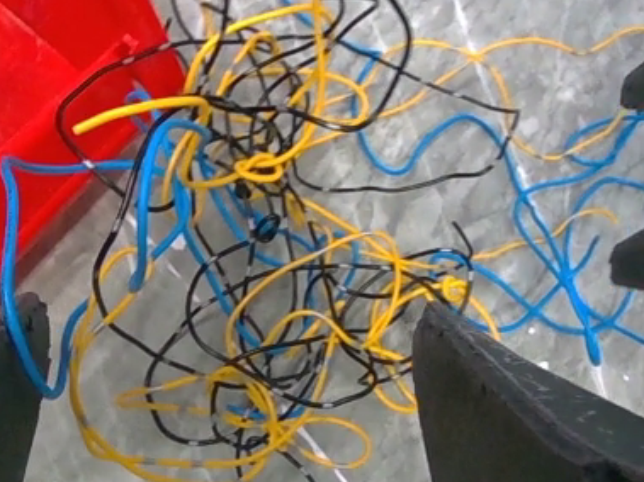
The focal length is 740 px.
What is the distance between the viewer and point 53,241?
229mm

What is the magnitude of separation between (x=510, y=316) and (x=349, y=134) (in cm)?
9.1

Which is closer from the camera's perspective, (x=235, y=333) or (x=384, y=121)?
(x=235, y=333)

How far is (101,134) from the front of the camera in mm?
206

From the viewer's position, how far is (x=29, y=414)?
13.2 centimetres

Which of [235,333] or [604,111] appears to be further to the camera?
[604,111]

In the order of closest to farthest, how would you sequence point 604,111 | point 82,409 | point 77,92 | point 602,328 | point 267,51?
point 77,92
point 82,409
point 267,51
point 602,328
point 604,111

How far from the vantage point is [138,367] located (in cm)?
23.0

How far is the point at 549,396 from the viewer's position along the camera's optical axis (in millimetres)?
97

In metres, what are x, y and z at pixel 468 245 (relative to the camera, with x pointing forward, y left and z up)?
(0.282, -0.054, -0.001)

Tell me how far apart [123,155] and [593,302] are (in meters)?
0.19

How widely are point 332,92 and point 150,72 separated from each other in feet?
0.28

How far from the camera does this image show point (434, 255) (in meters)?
0.28

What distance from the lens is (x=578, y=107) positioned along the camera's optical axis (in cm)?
31.6

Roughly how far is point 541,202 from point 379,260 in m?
0.08

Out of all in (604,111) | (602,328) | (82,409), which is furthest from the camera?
(604,111)

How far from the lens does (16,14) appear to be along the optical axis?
235mm

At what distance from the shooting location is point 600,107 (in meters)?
0.32

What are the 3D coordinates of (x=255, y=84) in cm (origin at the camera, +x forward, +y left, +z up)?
(26.6, 2.5, 5.7)

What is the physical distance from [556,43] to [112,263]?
0.688 feet

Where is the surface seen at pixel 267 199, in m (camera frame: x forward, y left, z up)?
(0.255, 0.019, 0.015)

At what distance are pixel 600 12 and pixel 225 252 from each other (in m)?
0.21

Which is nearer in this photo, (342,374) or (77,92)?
(77,92)
